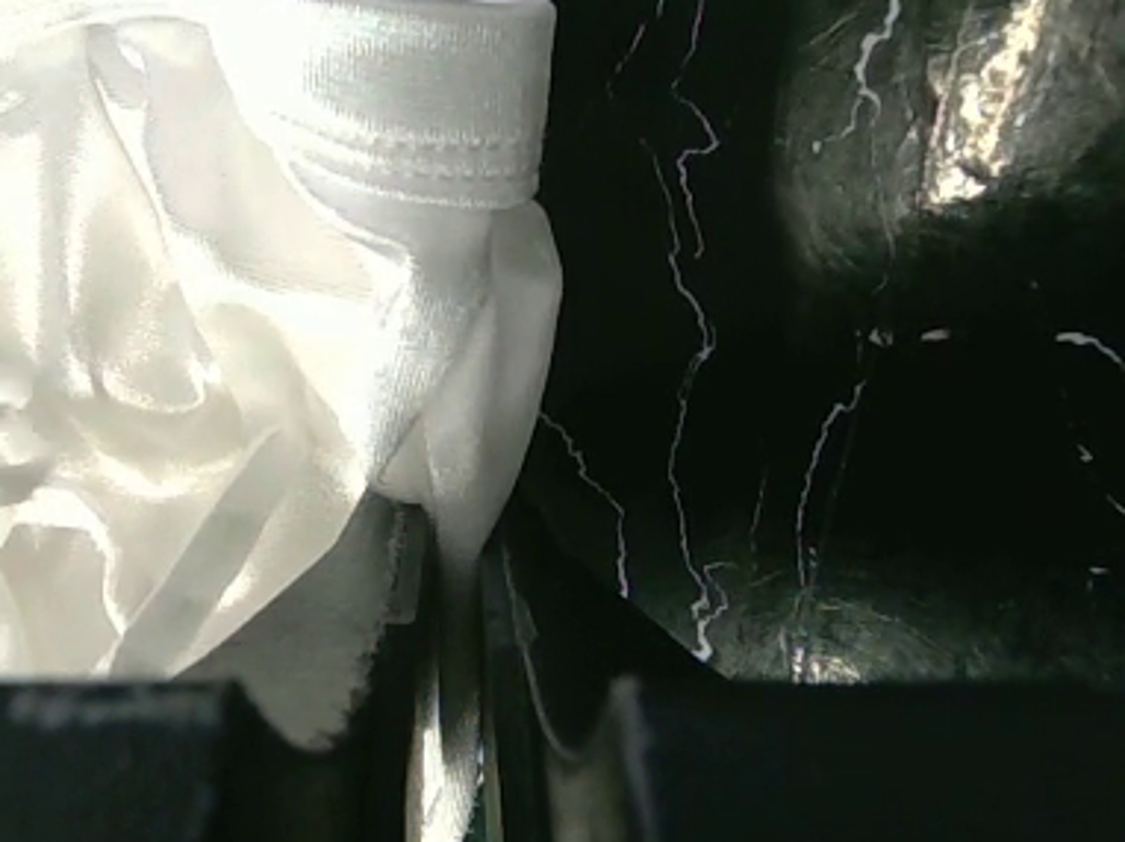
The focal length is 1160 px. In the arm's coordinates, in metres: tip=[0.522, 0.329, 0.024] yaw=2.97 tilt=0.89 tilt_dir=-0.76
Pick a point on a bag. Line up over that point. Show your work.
Bag: at (133, 257)
Going straight down, the gripper lands at: (509, 449)
Error right in the image ≈ -0.039 m
Error up in the image ≈ 0.026 m
Image right, in the arm's axes = (cos(yaw), sin(yaw)) = (cos(2.97), sin(2.97)) = (-0.985, 0.171)
Image up, in the arm's axes = (-sin(yaw), cos(yaw)) = (-0.171, -0.985)
Move = error right · image right + error up · image up = -0.039 · (-0.985, 0.171) + 0.026 · (-0.171, -0.985) = (0.034, -0.032) m
New position = tip + move = (0.522, 0.329) + (0.034, -0.032) = (0.556, 0.297) m
Distance to move = √(0.034² + (-0.032)²) = 0.047 m
Lined up before the move (within 0.02 m)? 0.047 ≥ 0.02, so no
